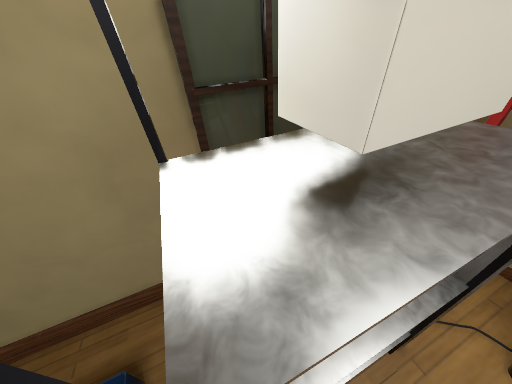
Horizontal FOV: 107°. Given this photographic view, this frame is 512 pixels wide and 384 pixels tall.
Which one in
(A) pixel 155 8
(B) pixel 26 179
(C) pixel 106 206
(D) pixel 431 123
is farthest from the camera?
(C) pixel 106 206

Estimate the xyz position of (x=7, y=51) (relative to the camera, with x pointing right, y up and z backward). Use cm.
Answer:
(-95.4, 53.9, -72.3)

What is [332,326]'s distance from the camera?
20.5cm

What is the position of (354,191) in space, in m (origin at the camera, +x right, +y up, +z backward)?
(0.203, 0.001, -0.388)

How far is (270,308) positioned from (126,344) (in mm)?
1977

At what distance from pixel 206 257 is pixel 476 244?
395 millimetres

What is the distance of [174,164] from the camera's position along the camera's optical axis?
0.543m

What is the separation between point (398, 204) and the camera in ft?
1.144

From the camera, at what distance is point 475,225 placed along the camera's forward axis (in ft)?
0.980

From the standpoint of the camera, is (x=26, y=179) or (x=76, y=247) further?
(x=76, y=247)

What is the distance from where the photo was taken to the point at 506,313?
1.495 m

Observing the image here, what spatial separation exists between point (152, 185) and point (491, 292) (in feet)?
9.439

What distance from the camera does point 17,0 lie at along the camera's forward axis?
0.673m

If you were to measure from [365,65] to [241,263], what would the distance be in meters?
0.310

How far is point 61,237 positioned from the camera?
1.166 meters

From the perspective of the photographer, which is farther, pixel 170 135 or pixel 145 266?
pixel 145 266

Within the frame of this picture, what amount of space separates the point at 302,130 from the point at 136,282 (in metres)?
1.805

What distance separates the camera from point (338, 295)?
9.04 inches

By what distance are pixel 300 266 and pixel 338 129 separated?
0.733ft

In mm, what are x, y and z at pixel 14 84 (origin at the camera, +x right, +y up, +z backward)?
(-990, 441, -772)

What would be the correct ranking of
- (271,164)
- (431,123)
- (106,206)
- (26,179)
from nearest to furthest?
(431,123) < (271,164) < (26,179) < (106,206)

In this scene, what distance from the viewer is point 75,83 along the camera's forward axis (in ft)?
2.756

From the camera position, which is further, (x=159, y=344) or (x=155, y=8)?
(x=159, y=344)
